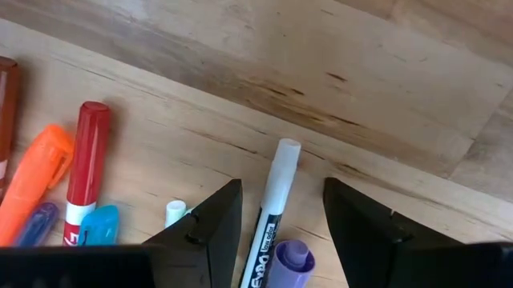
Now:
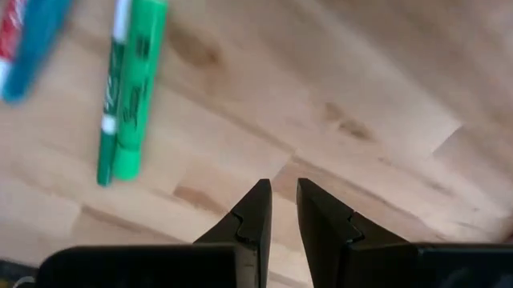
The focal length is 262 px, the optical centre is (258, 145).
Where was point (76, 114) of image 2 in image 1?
out of view
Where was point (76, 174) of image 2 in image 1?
out of view
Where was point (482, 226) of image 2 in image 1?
out of view
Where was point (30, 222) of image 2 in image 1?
out of view
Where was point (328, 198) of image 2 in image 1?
on the gripper
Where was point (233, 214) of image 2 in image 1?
on the gripper
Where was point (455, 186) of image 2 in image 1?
out of view
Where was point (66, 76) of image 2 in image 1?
out of view
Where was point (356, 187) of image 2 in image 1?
out of view
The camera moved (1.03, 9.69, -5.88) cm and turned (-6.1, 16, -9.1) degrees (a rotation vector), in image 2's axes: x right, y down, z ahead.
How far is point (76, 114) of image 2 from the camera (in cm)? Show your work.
Same point in image 1: out of view, so can't triangulate
Depth by eye ~ 17.7 cm
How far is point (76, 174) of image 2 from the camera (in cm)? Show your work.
Same point in image 1: out of view, so can't triangulate
Depth by eye ~ 19.9 cm
